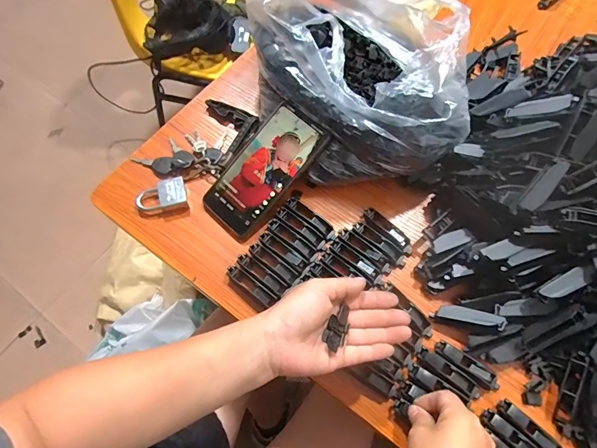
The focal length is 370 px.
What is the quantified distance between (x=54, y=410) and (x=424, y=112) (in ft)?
1.399

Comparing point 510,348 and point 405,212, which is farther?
point 405,212

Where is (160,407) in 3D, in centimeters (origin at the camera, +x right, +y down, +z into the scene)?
(-10.6, 14.2, 28.8)

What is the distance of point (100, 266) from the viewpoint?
3.363 ft

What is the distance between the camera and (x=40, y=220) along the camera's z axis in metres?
1.222

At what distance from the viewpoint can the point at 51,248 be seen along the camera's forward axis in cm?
120.5

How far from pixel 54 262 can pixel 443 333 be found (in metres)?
1.216

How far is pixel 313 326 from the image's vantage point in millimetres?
321

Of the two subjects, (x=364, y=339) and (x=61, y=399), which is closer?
(x=61, y=399)

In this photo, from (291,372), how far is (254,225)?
194 mm

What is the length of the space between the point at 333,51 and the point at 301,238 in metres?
0.241

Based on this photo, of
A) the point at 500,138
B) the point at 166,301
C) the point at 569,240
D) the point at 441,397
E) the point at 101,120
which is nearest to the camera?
the point at 441,397

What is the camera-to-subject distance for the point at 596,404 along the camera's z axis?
37.1 centimetres

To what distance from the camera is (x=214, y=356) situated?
30.0cm

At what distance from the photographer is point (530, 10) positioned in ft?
2.150

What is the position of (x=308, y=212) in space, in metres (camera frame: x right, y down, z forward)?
(0.013, -0.014, 0.467)

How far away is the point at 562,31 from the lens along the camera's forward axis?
0.636 metres

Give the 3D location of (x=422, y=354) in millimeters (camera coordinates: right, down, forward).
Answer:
(133, 140, 401)

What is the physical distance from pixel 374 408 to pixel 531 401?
166 millimetres

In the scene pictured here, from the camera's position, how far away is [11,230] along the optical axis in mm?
1173

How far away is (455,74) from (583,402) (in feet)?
1.196

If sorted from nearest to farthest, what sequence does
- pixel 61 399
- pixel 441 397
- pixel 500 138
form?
pixel 61 399 → pixel 441 397 → pixel 500 138

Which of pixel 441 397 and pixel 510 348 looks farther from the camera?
pixel 510 348
